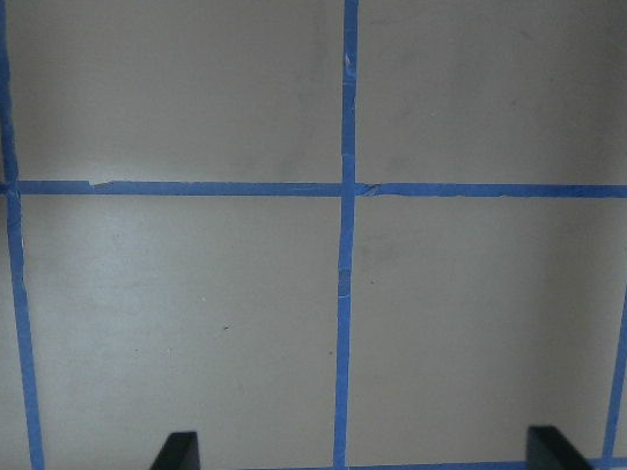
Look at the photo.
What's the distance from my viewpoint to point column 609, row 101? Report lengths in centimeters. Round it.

41 cm

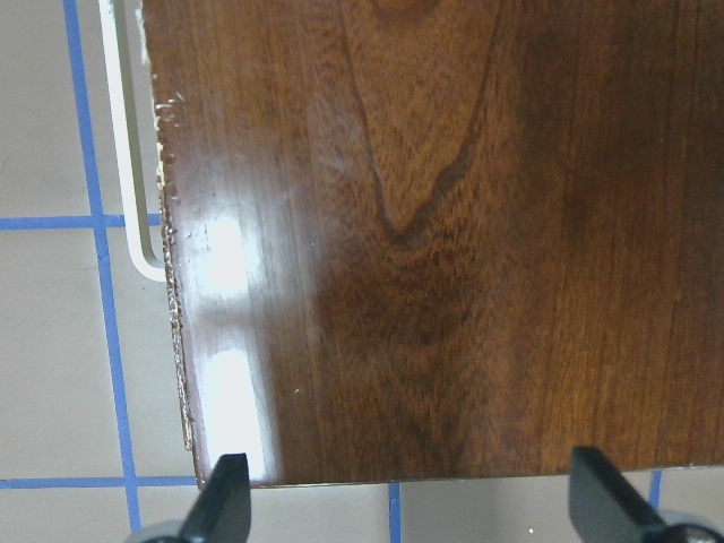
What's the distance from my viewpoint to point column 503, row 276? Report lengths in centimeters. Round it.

21 cm

